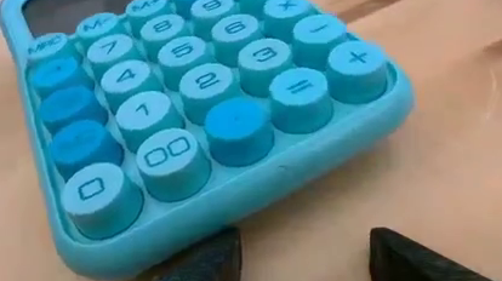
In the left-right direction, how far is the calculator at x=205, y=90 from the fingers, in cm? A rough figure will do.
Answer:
Best guess: 3 centimeters left.
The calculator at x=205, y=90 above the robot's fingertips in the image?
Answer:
Yes.
